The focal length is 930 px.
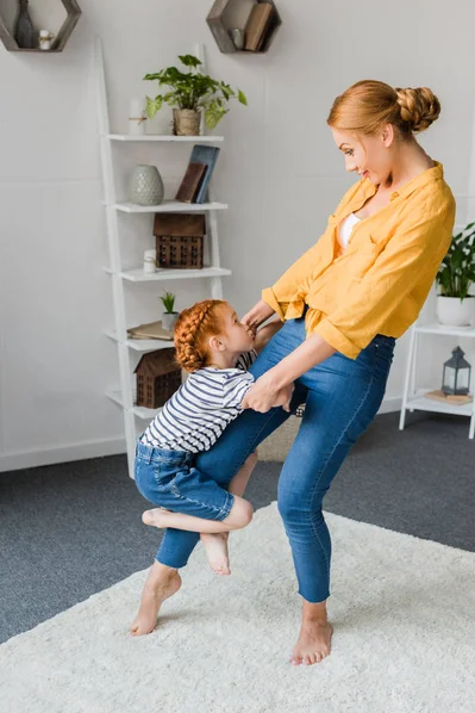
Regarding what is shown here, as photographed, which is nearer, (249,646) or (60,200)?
(249,646)

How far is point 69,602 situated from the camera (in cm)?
258

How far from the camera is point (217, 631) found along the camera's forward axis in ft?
7.92

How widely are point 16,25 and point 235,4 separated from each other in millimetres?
919

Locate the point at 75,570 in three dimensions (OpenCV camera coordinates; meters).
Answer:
(-0.49, 0.64, 2.78)

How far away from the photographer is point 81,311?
367cm

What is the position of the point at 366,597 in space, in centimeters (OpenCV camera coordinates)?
(36, 68, 262)

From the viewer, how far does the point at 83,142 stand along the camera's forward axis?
3520mm

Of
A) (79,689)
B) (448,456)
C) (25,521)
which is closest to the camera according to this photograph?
(79,689)

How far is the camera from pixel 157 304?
12.5ft

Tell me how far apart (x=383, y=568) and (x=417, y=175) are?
1.26m

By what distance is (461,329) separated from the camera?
4152 mm

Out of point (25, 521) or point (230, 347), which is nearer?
point (230, 347)

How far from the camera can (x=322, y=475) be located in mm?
2205

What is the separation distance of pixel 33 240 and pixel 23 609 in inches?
59.1

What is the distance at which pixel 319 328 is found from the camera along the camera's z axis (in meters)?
2.06

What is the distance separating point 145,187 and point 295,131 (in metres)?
0.84

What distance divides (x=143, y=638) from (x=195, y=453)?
50 centimetres

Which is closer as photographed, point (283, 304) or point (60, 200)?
point (283, 304)

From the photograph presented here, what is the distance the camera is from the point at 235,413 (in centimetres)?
222

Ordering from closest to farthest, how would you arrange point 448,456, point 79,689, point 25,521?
1. point 79,689
2. point 25,521
3. point 448,456

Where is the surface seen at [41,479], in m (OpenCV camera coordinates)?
(-0.75, 0.47, 3.52)

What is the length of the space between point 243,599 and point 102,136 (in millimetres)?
1834
